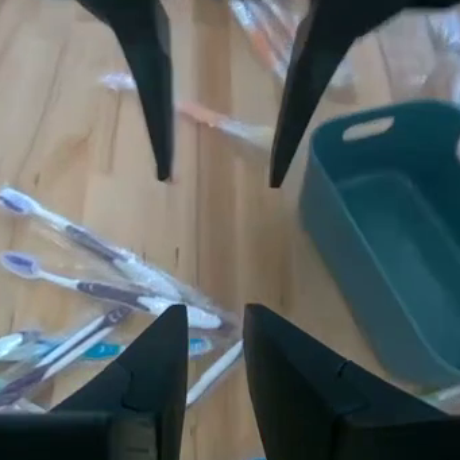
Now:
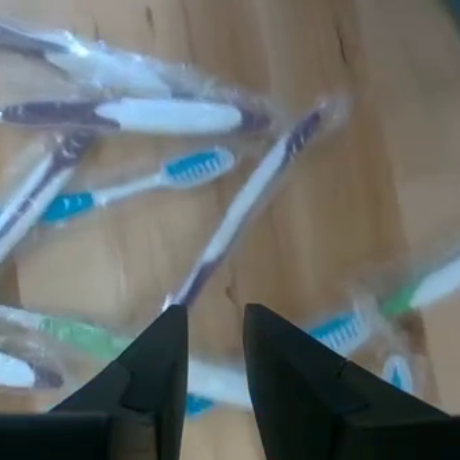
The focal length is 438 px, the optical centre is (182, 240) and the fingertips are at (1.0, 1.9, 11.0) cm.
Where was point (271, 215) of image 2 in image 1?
[226, 386]
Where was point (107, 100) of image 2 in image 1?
[145, 295]
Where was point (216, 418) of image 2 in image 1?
out of view
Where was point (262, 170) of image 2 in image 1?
[226, 356]
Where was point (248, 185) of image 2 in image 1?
[217, 363]
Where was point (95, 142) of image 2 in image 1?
[128, 316]
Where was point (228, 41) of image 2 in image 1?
[219, 279]
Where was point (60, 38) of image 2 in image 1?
[124, 253]
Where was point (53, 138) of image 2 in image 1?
[106, 307]
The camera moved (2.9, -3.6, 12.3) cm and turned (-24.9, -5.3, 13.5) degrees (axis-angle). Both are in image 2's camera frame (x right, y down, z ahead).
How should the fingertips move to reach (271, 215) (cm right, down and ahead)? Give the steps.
In image 1: (226, 386)
Lens distortion: small
With the camera's turn undone = (226, 386) rotated by (24.9, 5.3, -13.5) degrees = (275, 174)
Disparity in y = 174 − 215 = -41 px
Pixels from centre = 174 − 240 = -66 px
Depth = (focal length × move down − pixels from centre × move ahead) / disparity = (438 × (-3.6) − (-66) × 12.3) / (-41) = (-1576.8 − (-811.8)) / (-41) = -765 / (-41) = 18.7 cm
Right of the camera = (x − centre x) × depth / focal length = (271 − 182) × 18.7 / 438 = 3.8 cm
Down from the camera = (y − centre y) × depth / focal length = (215 − 240) × 18.7 / 438 = -1.1 cm
Offset = (right, down, depth) − fingertips = (3.8, -1.1, 18.7) − (1.0, 1.9, 11.0) = (2.8, -3.0, 7.7) cm
Between the fingers? no
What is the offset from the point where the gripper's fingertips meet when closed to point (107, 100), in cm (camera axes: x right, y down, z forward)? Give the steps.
In image 1: (145, 295)
Lens distortion: small
With the camera's turn undone = (145, 295) rotated by (24.9, 5.3, -13.5) degrees = (176, 104)
Disparity in x = 176 − 107 = 69 px
Pixels from centre = 176 − 182 = -6 px
Depth = (focal length × move right − pixels from centre × move ahead) / disparity = (438 × 2.9 − (-6) × 12.3) / 69 = (1270.2 − (-73.8)) / 69 = 1344 / 69 = 19.5 cm
Right of the camera = (x − centre x) × depth / focal length = (107 − 182) × 19.5 / 438 = -3.3 cm
Down from the camera = (y − centre y) × depth / focal length = (100 − 240) × 19.5 / 438 = -6.2 cm
Offset = (right, down, depth) − fingertips = (-3.3, -6.2, 19.5) − (1.0, 1.9, 11.0) = (-4.3, -8.1, 8.5) cm
Between the fingers? no
